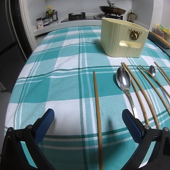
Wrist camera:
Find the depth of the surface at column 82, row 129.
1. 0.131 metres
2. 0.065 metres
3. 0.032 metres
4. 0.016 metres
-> 1
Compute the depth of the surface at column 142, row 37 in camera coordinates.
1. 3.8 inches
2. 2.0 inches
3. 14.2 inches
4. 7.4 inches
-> 4
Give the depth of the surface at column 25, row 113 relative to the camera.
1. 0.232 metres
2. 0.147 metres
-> 2
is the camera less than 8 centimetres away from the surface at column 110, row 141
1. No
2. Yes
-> 1
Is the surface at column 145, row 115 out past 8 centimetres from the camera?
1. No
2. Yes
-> 2
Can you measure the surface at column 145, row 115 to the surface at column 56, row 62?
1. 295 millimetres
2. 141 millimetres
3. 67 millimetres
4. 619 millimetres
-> 1
